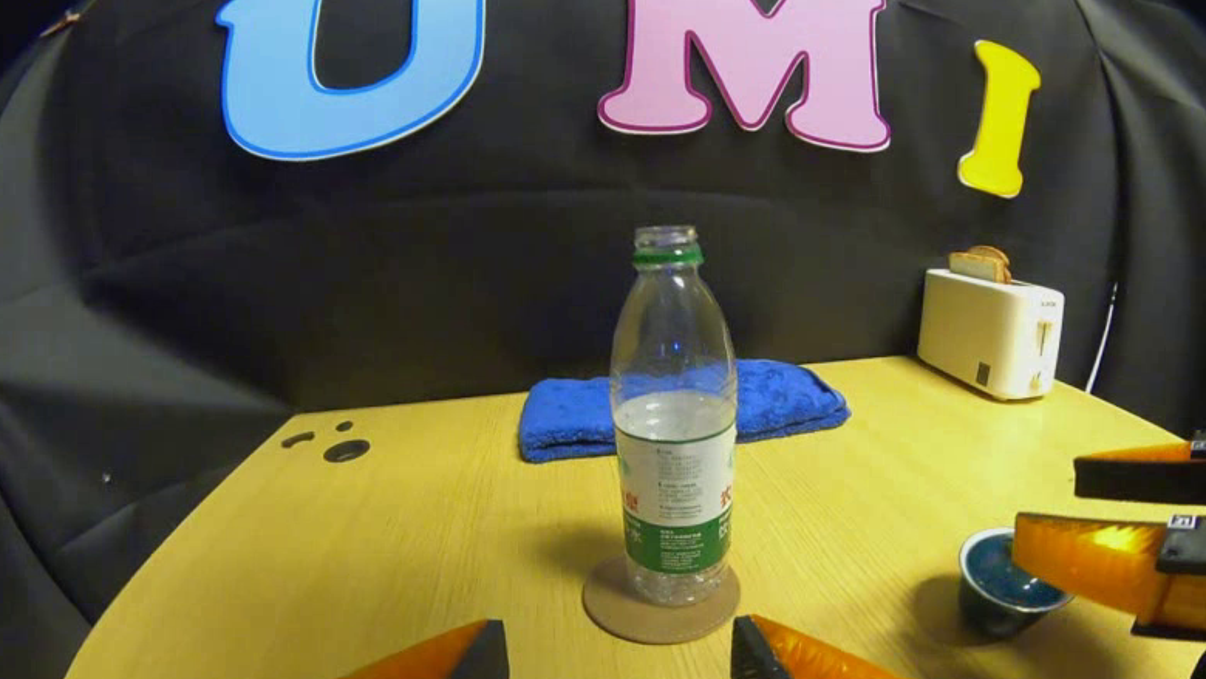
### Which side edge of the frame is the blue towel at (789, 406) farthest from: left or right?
left

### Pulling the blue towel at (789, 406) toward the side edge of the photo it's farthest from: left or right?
left

